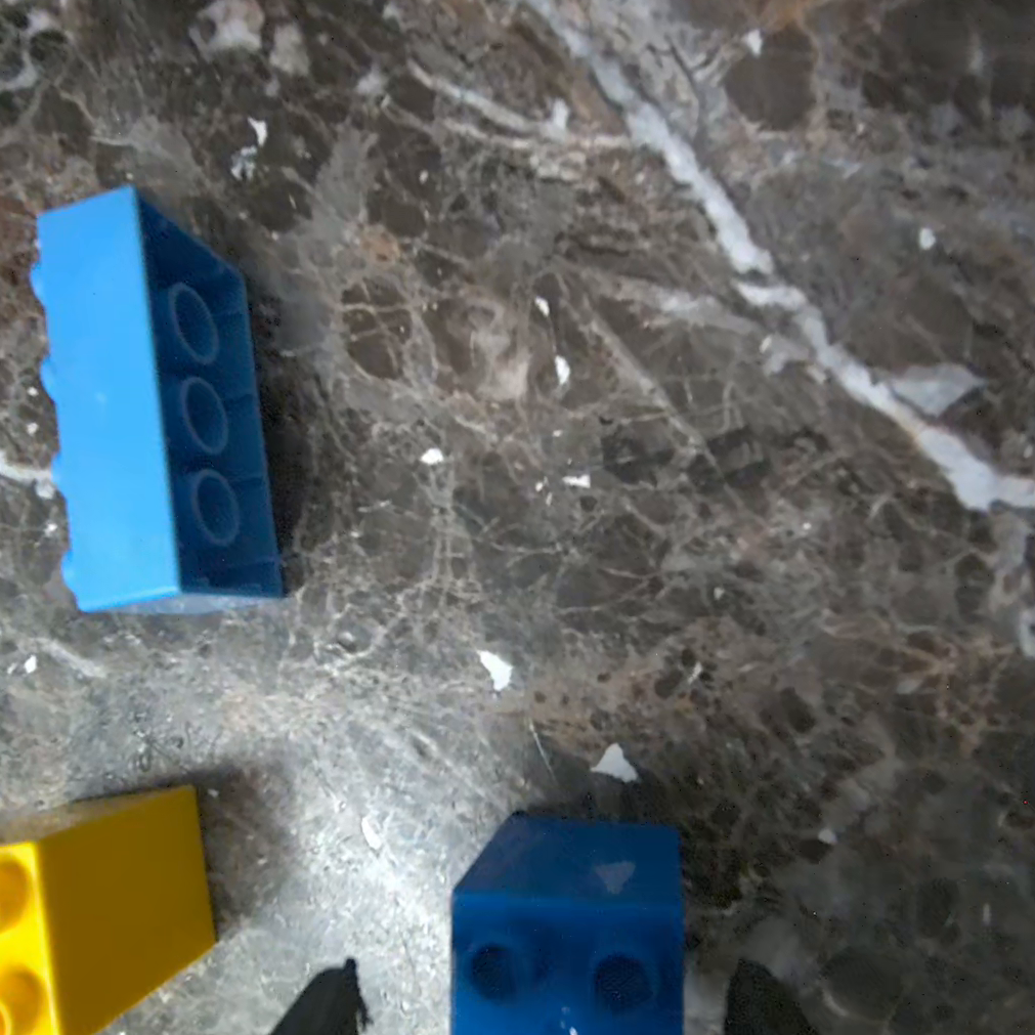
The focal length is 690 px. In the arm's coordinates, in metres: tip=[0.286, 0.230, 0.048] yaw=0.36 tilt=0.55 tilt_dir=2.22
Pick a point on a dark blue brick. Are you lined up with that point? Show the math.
Dark blue brick: at (567, 988)
Spot straight below the gripper: (532, 1000)
Offset right in the image ≈ 0.006 m
Offset up in the image ≈ 0.005 m
Image right, in the arm's axes = (cos(yaw), sin(yaw)) = (cos(0.36), sin(0.36)) = (0.936, 0.352)
Image up, in the arm's axes = (-sin(yaw), cos(yaw)) = (-0.352, 0.936)
Move = offset right × image right + offset up × image up = 0.006 × (0.936, 0.352) + 0.005 × (-0.352, 0.936) = (0.004, 0.007) m
Target = tip + move = (0.286, 0.230) + (0.004, 0.007) = (0.290, 0.237) m
Distance to move = √(0.004² + 0.007²) = 0.008 m
Lined up (within 0.02 m)? 0.008 < 0.02, so yes
